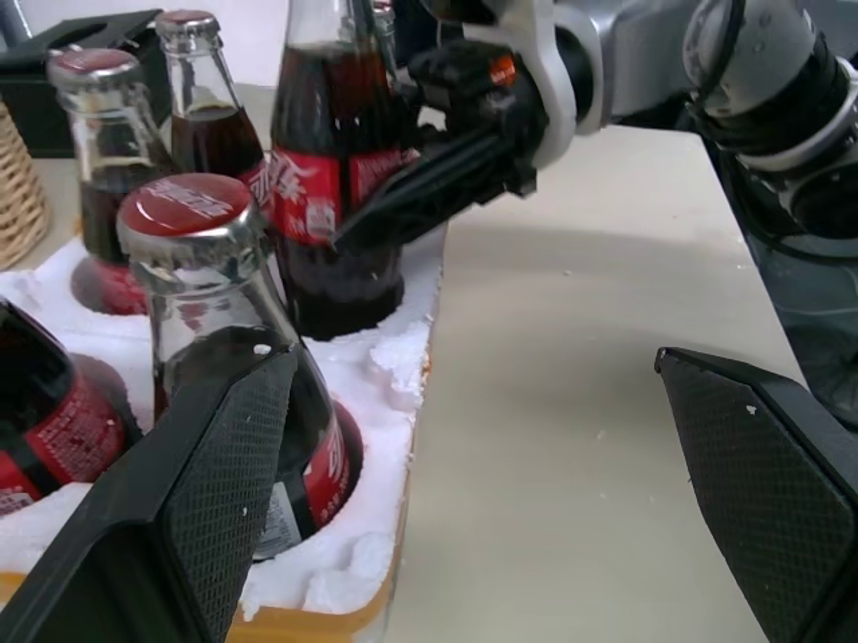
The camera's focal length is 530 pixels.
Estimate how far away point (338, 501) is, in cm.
15.8
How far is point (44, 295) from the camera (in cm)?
22.3
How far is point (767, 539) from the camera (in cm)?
6.9
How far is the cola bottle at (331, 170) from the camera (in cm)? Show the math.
True span ≈ 4.8 cm
Edges: (270, 170), (397, 170)
Span in the image = 397 - 270 = 127 px
Distance from the camera = focal length × true span / span in the image = 530 × 4.8 / 127 = 20.0 cm
